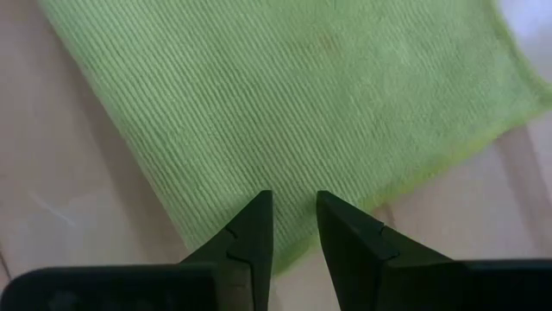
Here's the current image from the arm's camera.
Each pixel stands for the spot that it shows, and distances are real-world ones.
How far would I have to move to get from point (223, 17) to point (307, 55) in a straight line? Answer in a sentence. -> Point (307, 55) lies at a distance from point (223, 17) of about 0.037 m.
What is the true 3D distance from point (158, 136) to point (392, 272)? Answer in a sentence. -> The 3D distance between point (158, 136) and point (392, 272) comes to 0.089 m.
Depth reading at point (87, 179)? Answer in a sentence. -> Seen from the camera, point (87, 179) lies at a depth of 0.111 m.
